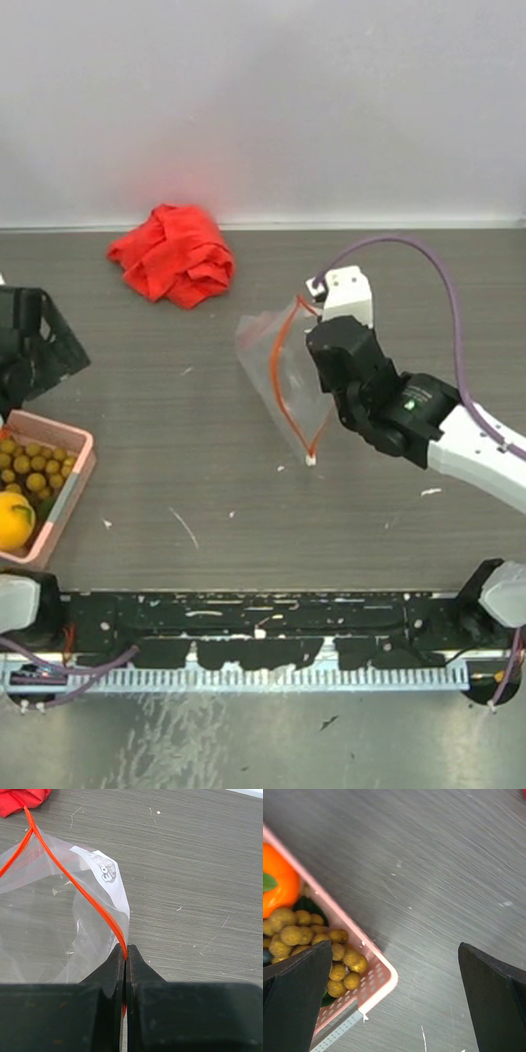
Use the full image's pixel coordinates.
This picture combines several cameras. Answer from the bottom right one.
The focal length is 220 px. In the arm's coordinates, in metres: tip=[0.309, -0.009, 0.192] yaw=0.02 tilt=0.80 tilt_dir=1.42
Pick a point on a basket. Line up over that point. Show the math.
Basket: pixel (381, 972)
Where the gripper would land: (375, 920)
Offset right in the image ≈ 0.005 m
Offset up in the image ≈ -0.063 m
Image right, in the arm's axes = (cos(yaw), sin(yaw)) = (cos(0.02), sin(0.02)) = (1.000, 0.020)
Image up, in the arm's axes = (-sin(yaw), cos(yaw)) = (-0.020, 1.000)
Move = offset right × image right + offset up × image up = 0.005 × (1.000, 0.020) + (-0.063) × (-0.020, 1.000) = (0.006, -0.063) m
Goal = tip + move = (0.309, -0.009) + (0.006, -0.063) = (0.315, -0.072) m
Length of the move = √(0.006² + (-0.063)²) = 0.063 m
Lined up before moving (within 0.02 m)? 0.063 ≥ 0.02, so no
